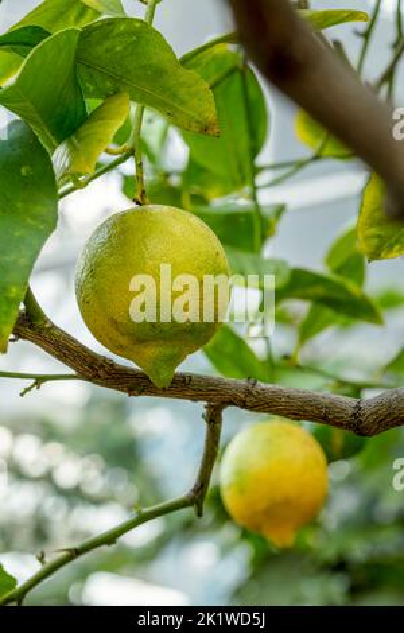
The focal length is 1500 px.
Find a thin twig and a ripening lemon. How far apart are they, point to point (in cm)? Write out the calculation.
Thin twig: at (96, 174), depth ≈ 68.7 cm
Ripening lemon: at (152, 287), depth ≈ 62.6 cm
Difference across the image ≈ 6.0 cm
Depth difference = 68.7 − 62.6 = 6.1 cm
Straight-line distance = √(difference across the image² + depth difference²) = √(6.0² + 6.1²) = 8.6 cm
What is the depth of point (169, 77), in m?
0.632
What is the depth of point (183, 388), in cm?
66.7
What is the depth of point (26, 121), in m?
0.634
